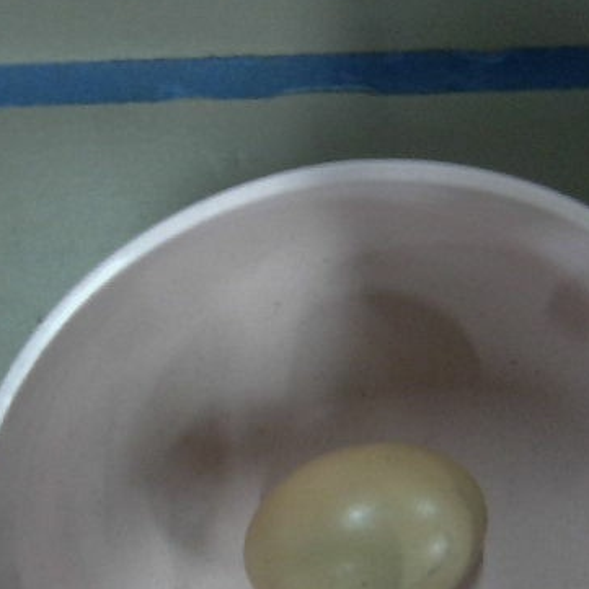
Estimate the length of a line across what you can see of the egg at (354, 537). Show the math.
Real size ≈ 5.5 cm
Opposite edges: (245, 537), (483, 537)
Apparent size = 483 - 245 = 238 px
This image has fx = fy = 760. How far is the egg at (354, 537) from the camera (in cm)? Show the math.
Depth = focal length × real size / apparent size = 760 × 5.5 / 238 = 17.6 cm
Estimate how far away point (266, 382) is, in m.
0.191
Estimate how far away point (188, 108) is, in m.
0.186
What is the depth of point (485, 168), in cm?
19.0
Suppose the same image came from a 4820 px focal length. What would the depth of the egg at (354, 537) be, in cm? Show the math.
Depth = focal length × real size / apparent size = 4820 × 5.5 / 238 = 111.4 cm
